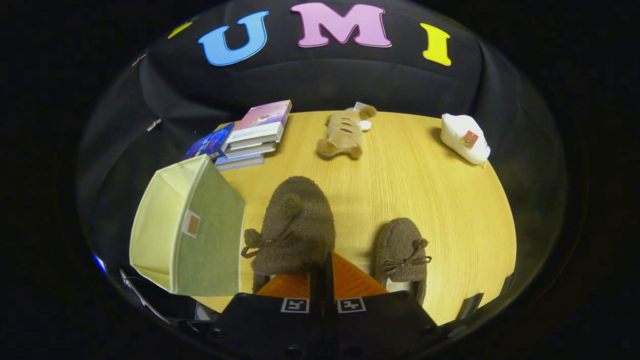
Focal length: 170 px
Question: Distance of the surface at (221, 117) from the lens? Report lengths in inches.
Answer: 30.6 in or so.

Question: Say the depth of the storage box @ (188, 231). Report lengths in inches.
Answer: Its depth is about 7.0 in.

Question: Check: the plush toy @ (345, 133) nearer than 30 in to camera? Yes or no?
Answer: Yes

